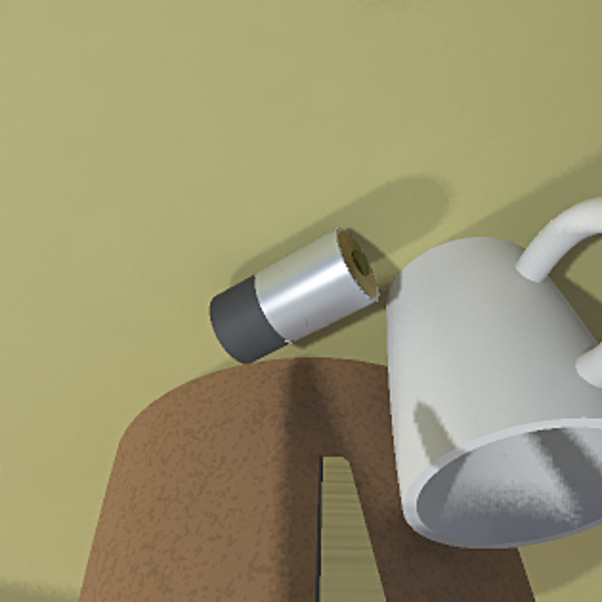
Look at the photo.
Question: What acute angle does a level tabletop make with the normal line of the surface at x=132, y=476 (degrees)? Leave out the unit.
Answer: 3

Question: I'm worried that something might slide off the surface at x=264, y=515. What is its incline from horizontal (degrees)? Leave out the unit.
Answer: 89

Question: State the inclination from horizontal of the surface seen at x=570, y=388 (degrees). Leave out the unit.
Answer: 88

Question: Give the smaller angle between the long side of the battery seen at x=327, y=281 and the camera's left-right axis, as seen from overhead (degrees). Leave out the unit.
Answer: 34

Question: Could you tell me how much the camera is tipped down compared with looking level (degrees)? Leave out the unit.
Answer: 45

